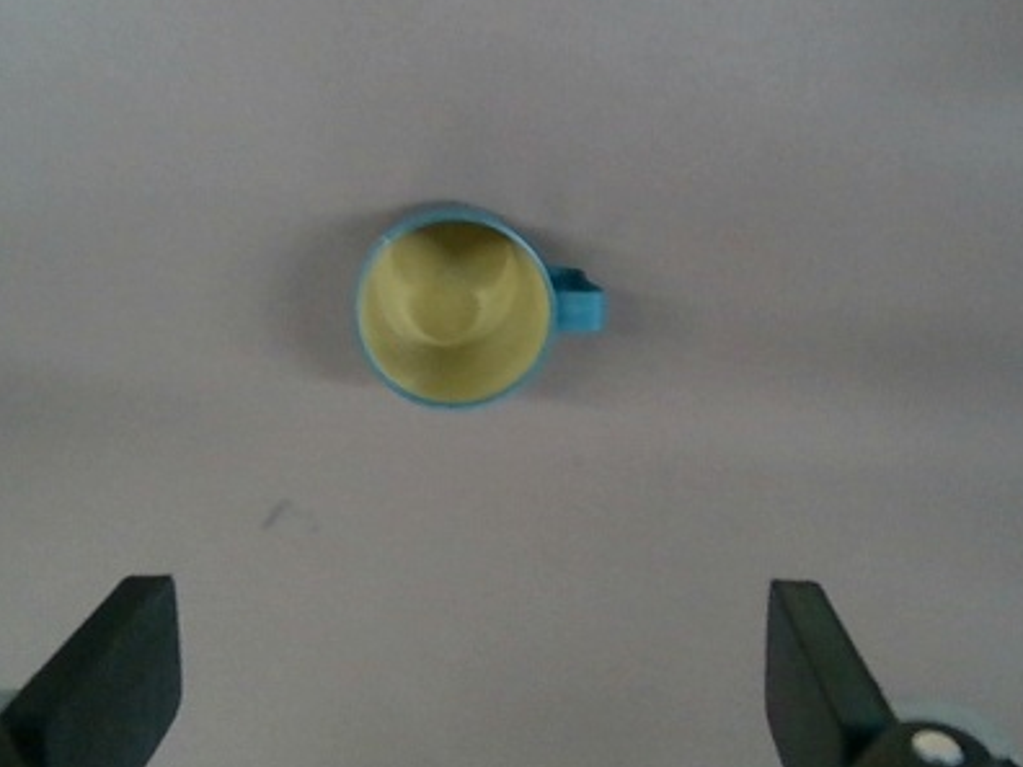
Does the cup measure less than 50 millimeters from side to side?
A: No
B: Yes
A
